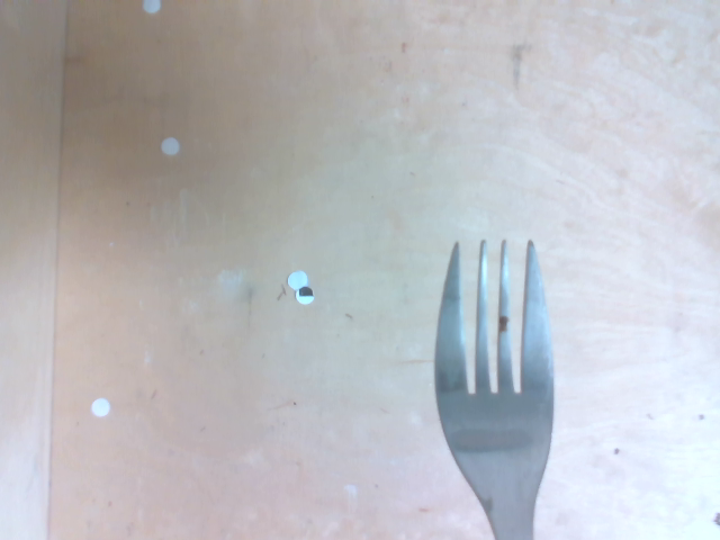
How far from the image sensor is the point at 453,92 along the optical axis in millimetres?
293

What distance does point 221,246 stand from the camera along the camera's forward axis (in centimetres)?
29.3

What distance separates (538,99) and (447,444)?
152 mm

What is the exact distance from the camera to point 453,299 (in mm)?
291

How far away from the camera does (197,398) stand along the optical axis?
0.291 m

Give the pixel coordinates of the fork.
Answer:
[495,426]

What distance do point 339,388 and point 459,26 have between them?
0.537 ft

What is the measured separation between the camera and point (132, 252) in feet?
0.961

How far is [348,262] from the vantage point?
29.2 cm

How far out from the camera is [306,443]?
11.40 inches

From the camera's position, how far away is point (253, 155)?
294mm

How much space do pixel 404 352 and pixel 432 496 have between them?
0.061 m

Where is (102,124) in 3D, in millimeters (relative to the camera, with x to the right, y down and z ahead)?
(-111, -60, 295)

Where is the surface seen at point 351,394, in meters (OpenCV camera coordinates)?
(-0.004, 0.056, 0.290)

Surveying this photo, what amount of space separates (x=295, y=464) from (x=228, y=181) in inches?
4.86
